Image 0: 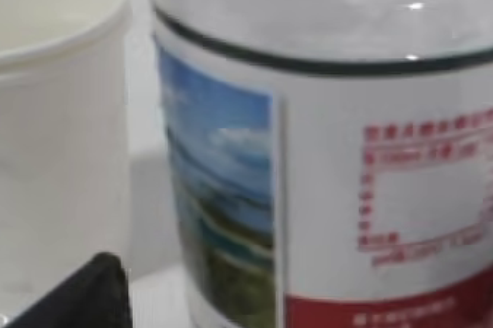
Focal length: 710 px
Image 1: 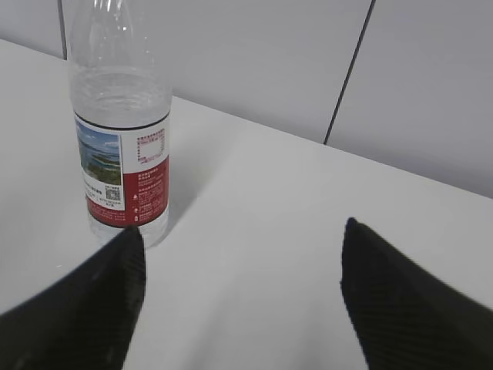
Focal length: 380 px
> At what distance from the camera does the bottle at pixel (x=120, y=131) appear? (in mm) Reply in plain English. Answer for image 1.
Looks like 240 millimetres.
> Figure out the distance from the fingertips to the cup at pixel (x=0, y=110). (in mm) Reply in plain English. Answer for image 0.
123 millimetres from the fingertips.
